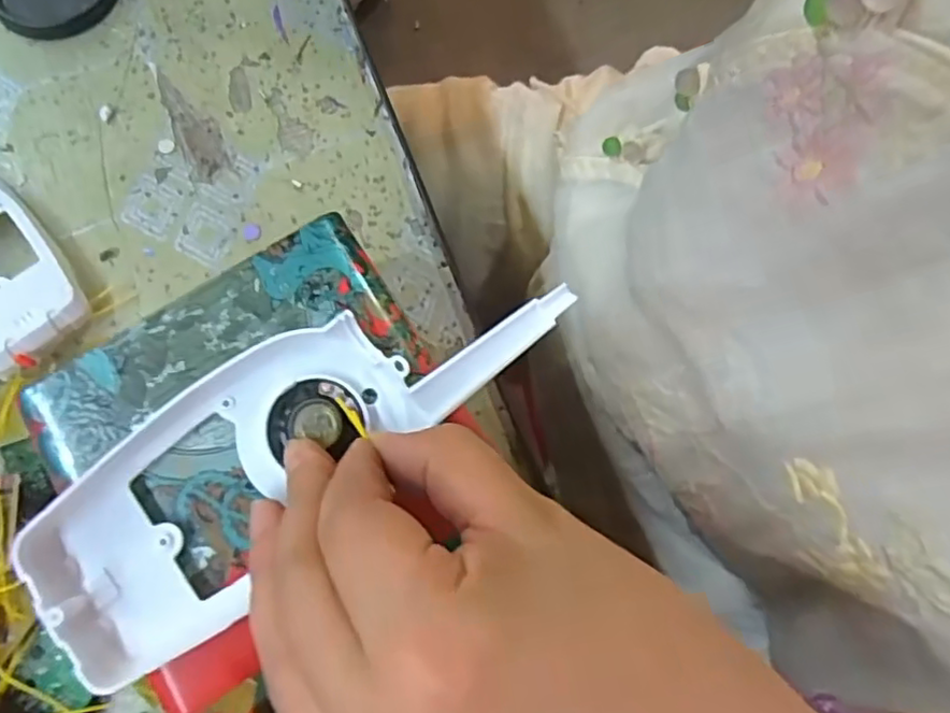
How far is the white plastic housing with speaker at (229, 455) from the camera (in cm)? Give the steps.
Edges: (91, 691), (564, 288)
True size ≈ 18.0 cm
Size in the image = √((564 - 91)² + (691 - 288)²) = 621 px
Focal length ≈ 680 px
Distance = focal length × true size / size in the image = 680 × 18.0 / 621 = 19.7 cm
